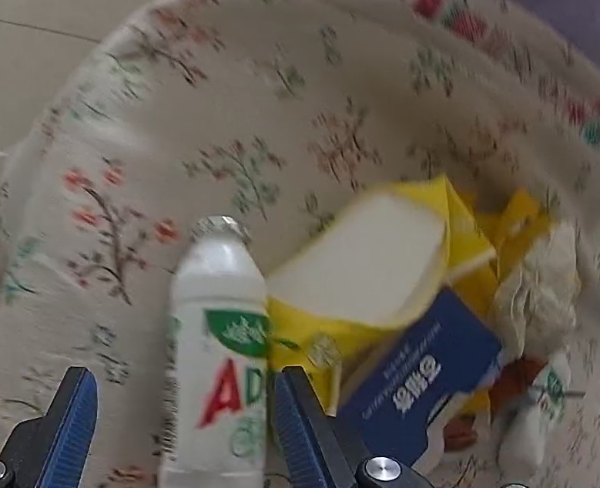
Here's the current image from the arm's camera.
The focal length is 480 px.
[request] What distance separates the blue carton at x=420, y=378 from the camera, in metres? Round it. Just the number.
[reply] 0.21
[request] depth from camera for the white plastic bottle at x=218, y=370
[metres] Round it. Just the number.
[reply] 0.16
[request] For this image, determine the depth of the yellow wrapper at x=364, y=270. [metres] Round it. Just the number.
[reply] 0.19
[request] What's farther from the viewpoint: the spot at x=75, y=56 or the spot at x=275, y=155?
[reply] spot at x=75, y=56
